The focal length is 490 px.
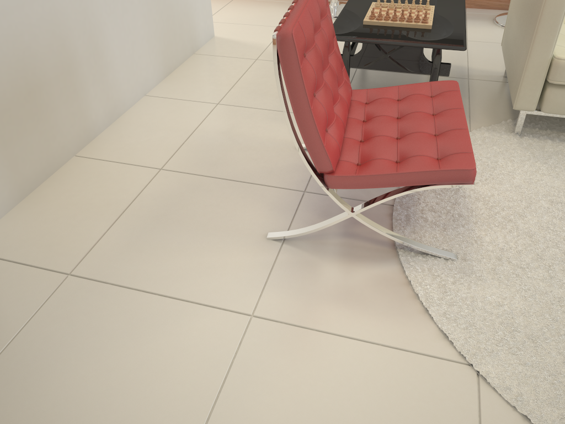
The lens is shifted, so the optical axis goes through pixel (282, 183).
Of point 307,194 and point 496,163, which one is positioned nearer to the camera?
point 307,194

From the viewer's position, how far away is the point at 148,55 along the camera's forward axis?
115 inches

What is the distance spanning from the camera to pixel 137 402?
136 cm

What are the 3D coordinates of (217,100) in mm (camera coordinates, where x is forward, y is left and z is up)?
(2879, 385, 485)

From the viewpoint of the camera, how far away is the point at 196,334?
1540 millimetres

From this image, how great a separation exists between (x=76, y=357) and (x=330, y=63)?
1337mm

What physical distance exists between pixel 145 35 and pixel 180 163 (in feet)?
3.24

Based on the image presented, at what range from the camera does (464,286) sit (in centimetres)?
166

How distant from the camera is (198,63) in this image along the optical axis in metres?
3.36

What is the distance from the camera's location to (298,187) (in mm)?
2159

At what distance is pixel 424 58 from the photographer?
8.10 ft

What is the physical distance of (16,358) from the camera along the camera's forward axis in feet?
4.87

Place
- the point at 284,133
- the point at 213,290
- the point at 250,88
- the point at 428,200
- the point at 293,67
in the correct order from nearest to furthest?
the point at 293,67
the point at 213,290
the point at 428,200
the point at 284,133
the point at 250,88

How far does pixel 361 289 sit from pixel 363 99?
0.87 meters

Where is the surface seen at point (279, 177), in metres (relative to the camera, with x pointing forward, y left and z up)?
(2.23, 0.01, 0.03)

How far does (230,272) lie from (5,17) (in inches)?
52.2

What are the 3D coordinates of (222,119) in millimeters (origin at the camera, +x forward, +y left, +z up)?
(2689, 333, 350)

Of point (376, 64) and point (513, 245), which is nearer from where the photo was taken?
point (513, 245)

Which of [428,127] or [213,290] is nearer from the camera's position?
[213,290]

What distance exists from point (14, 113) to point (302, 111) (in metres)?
1.26

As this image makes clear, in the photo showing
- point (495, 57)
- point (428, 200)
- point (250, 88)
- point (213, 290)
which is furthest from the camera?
point (495, 57)

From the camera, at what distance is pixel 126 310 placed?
5.33ft

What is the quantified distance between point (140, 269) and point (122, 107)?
1.28 meters
